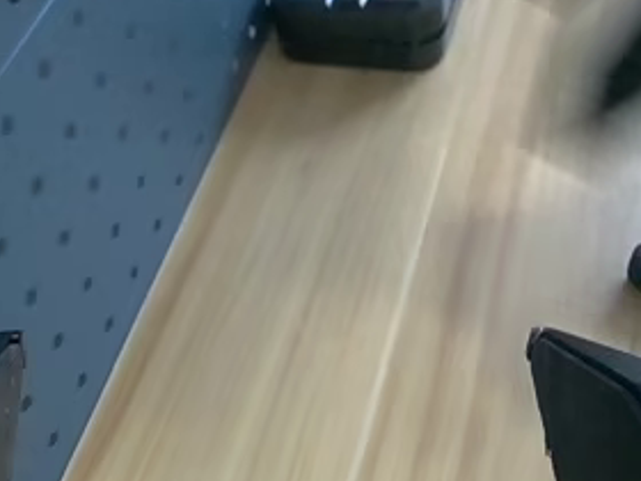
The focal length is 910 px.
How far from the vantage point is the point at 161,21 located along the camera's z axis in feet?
1.108

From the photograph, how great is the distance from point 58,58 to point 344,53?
18.9 centimetres

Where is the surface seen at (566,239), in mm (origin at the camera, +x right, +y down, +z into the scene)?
(96, 0, 364)

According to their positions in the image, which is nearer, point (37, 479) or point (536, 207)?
point (37, 479)

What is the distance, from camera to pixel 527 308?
13.50 inches

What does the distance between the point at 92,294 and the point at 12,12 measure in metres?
0.103

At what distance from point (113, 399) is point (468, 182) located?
0.571ft

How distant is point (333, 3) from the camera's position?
421mm

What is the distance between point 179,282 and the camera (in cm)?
36.1

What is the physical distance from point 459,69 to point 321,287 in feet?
0.472

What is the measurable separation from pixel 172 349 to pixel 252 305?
3.6 centimetres

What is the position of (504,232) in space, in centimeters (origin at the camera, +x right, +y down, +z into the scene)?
(7.3, -0.2, 36.9)

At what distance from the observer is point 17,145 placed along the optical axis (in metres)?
0.256

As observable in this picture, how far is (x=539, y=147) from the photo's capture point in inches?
15.75

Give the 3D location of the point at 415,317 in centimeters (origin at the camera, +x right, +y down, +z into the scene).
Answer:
(3.5, 3.0, 34.3)

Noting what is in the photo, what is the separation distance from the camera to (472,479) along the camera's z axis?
0.972 feet

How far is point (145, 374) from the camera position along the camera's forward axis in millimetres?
333

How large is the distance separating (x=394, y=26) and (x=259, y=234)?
4.70 inches

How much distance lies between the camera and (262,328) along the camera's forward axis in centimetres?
34.5
